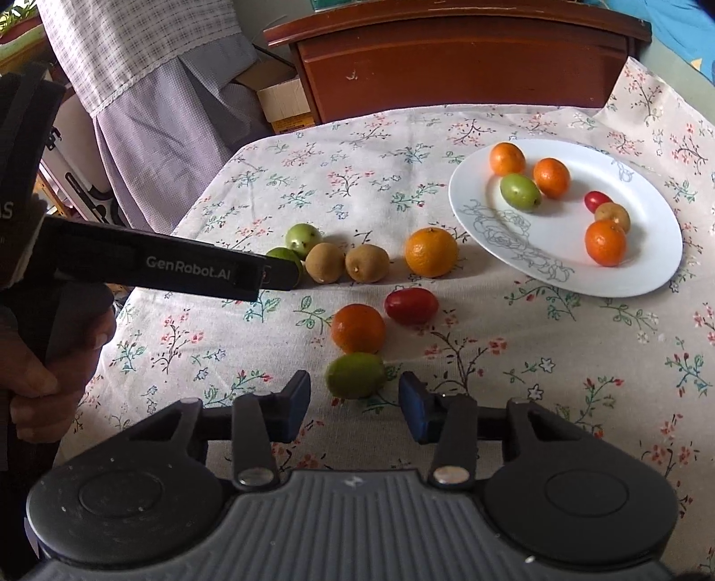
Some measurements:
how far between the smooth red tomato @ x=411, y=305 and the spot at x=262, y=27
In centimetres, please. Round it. 86 cm
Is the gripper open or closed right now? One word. Open
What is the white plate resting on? The white plate is on the table covered with a cloth.
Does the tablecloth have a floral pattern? Yes, the tablecloth has a floral pattern.
